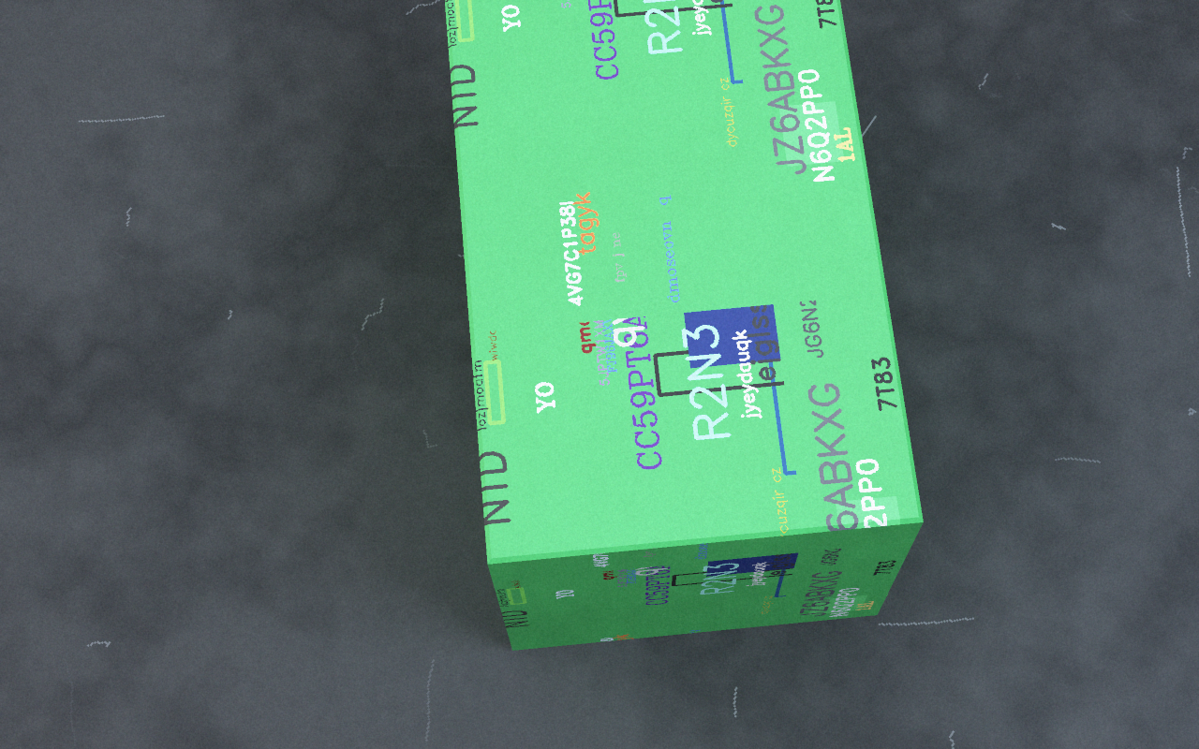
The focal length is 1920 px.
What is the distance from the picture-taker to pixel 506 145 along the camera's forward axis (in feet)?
1.202

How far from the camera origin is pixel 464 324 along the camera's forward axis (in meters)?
0.432

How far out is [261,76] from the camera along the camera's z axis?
455mm

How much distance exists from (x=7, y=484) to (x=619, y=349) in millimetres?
153

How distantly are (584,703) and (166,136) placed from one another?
167mm

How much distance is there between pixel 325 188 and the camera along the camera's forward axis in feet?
1.459

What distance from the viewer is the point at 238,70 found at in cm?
45.6

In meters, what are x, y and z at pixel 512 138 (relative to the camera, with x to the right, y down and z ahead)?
(-0.017, -0.045, 0.367)

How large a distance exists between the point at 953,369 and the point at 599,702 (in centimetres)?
10.8

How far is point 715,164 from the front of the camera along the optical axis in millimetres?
364

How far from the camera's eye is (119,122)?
1.482 ft

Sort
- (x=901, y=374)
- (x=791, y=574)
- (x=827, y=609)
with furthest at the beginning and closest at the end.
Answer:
1. (x=901, y=374)
2. (x=827, y=609)
3. (x=791, y=574)

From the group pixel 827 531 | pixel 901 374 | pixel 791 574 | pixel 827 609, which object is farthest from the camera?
pixel 901 374

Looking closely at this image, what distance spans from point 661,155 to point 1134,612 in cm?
14.3

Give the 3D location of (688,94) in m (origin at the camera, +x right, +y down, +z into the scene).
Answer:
(0.017, -0.054, 0.370)

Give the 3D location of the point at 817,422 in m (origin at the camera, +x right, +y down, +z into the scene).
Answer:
(0.039, 0.009, 0.346)

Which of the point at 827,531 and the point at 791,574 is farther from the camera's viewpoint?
the point at 791,574

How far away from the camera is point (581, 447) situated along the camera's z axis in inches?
13.58

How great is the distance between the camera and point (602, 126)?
36.7 cm

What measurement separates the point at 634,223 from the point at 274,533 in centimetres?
11.4

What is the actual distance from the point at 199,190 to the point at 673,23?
0.131 meters

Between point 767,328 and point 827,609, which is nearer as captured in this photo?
point 767,328
